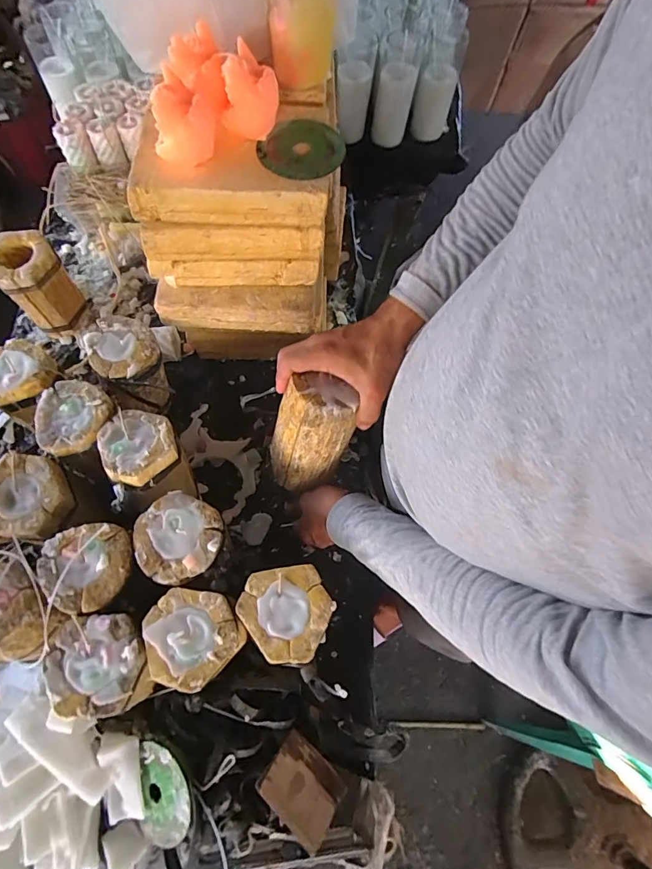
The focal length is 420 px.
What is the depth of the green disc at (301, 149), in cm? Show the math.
Endpoints: (255, 150), (345, 149)
True span ≈ 9.8 cm
Span in the image = √((345 - 255)² + (150 - 149)²) = 90 px
Depth = focal length × true span / span in the image = 420 × 9.8 / 90 = 45.7 cm
